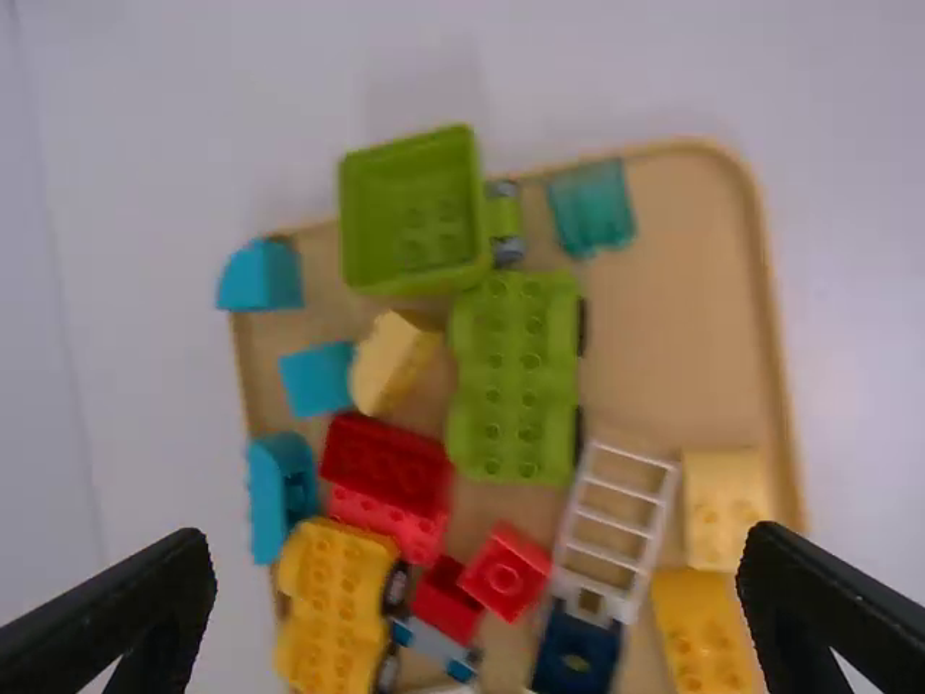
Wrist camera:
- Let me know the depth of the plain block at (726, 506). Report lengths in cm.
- roughly 23.2 cm
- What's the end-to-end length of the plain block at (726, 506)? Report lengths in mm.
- roughly 50 mm
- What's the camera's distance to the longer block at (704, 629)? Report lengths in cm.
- roughly 23.9 cm
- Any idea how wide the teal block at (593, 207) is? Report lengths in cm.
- roughly 3.4 cm
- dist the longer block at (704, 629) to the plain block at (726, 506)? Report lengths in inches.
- roughly 2.2 in
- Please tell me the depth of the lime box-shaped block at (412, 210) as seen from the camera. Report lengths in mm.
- roughly 258 mm
